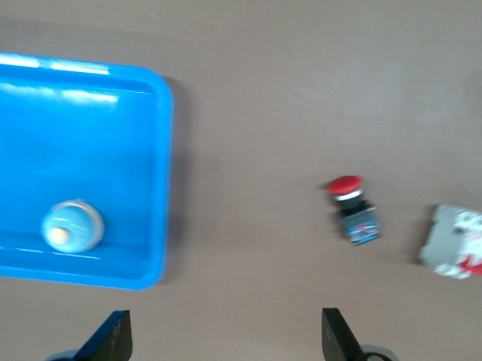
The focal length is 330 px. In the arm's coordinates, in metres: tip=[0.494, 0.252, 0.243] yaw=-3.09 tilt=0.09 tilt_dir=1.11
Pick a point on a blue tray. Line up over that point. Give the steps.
Blue tray: pixel (71, 129)
Going straight down, the gripper lands at: (245, 206)
Offset right in the image ≈ -0.209 m
Offset up in the image ≈ 0.097 m
Image right, in the arm's axes = (cos(yaw), sin(yaw)) = (cos(-3.09), sin(-3.09)) = (-0.999, -0.052)
Image up, in the arm's axes = (-sin(yaw), cos(yaw)) = (0.052, -0.999)
Move = offset right × image right + offset up × image up = -0.209 × (-0.999, -0.052) + 0.097 × (0.052, -0.999) = (0.214, -0.086) m
New position = tip + move = (0.494, 0.252) + (0.214, -0.086) = (0.708, 0.166) m
Distance to move = √(0.214² + (-0.086)²) = 0.231 m
Lined up to begin with (within 0.02 m)? 0.231 ≥ 0.02, so no
